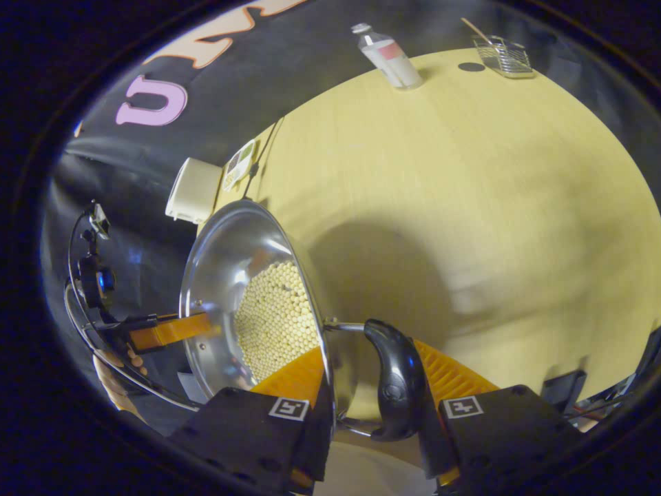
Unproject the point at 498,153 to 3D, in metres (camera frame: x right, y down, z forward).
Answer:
(0.199, -0.139, 0.191)

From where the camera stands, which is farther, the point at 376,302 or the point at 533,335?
the point at 376,302

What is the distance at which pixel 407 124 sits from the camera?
0.285 m

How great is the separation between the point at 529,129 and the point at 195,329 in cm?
55.9

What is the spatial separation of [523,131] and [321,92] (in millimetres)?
517

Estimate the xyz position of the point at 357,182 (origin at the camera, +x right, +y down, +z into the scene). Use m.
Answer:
(0.038, -0.113, 0.319)

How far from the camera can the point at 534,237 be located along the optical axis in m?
0.154

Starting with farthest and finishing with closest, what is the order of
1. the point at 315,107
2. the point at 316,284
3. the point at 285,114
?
the point at 285,114, the point at 315,107, the point at 316,284

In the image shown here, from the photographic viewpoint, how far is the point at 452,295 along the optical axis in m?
0.202

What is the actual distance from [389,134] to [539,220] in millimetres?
261

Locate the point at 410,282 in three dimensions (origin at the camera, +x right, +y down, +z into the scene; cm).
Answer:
(9.0, 4.4, 23.7)

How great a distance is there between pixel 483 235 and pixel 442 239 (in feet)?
0.156

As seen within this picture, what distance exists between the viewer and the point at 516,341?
0.473 ft

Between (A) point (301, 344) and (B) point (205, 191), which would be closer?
(A) point (301, 344)

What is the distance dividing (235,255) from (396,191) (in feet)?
0.749

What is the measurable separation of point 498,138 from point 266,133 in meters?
0.624

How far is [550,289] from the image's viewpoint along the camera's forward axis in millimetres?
133

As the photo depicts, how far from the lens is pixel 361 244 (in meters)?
0.290

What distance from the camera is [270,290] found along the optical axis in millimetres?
250

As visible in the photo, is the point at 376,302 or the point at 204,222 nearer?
the point at 376,302

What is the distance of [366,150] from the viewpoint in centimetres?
32.3

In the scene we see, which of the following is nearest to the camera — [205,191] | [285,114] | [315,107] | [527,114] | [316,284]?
[316,284]

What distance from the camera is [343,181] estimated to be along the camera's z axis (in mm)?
338
